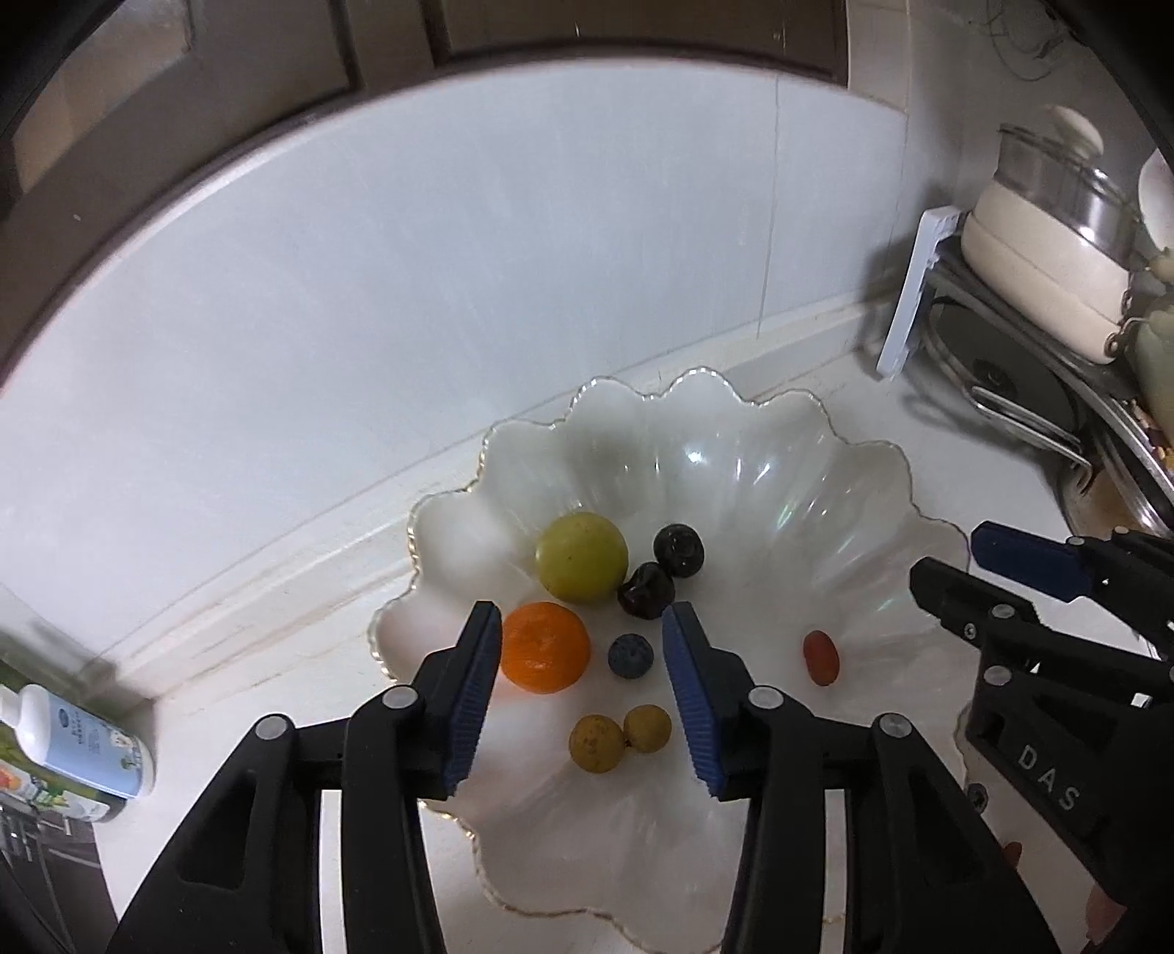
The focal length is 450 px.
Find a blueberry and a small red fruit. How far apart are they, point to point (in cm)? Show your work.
Blueberry: at (629, 655), depth ≈ 21.0 cm
Small red fruit: at (820, 657), depth ≈ 19.6 cm
Offset in the image plane ≈ 9.8 cm
Depth offset = 21.0 - 19.6 = 1.4 cm
Straight-line distance = sqrt(offset in the image plane^2 + depth offset^2) = sqrt(9.8^2 + 1.4^2) = 9.9 cm
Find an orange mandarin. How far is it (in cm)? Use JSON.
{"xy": [545, 648], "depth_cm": 19.8}
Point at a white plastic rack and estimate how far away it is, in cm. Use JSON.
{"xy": [914, 294], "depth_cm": 25.2}
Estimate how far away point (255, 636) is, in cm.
24.5
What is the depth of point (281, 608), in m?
0.244
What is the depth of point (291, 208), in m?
0.122
